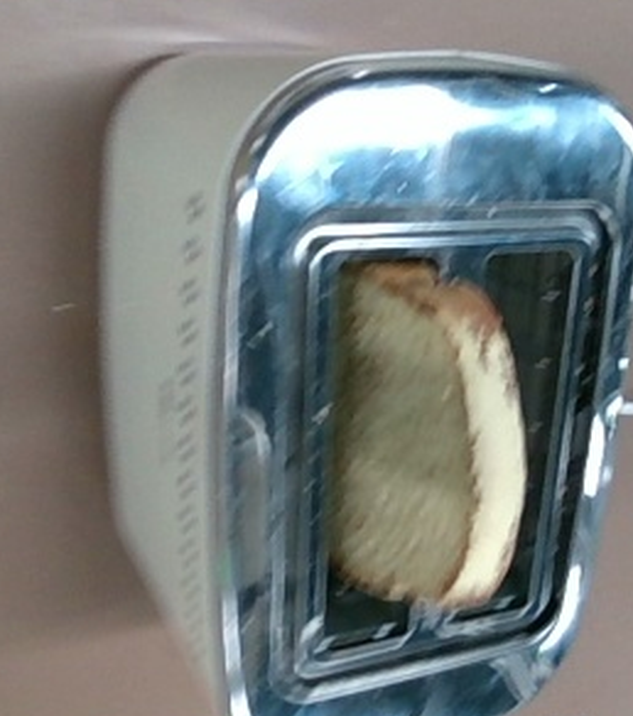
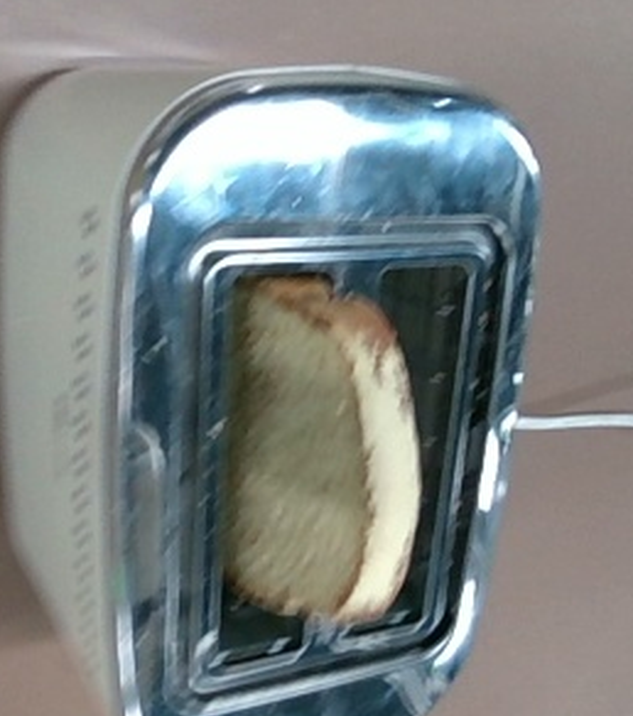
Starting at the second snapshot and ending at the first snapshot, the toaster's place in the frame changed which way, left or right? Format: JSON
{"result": "right"}
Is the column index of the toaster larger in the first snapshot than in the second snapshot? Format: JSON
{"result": "yes"}
